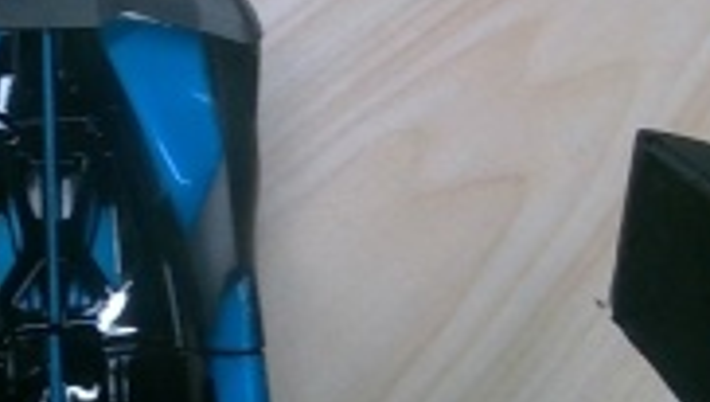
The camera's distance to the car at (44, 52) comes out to 12.6 centimetres.
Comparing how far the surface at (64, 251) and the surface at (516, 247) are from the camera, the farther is the surface at (516, 247).
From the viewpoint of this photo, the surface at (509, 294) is 17.4 centimetres away.
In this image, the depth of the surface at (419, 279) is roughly 16.9 centimetres.
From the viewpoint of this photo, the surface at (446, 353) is 16.7 centimetres away.
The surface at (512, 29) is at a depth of 19.1 centimetres.
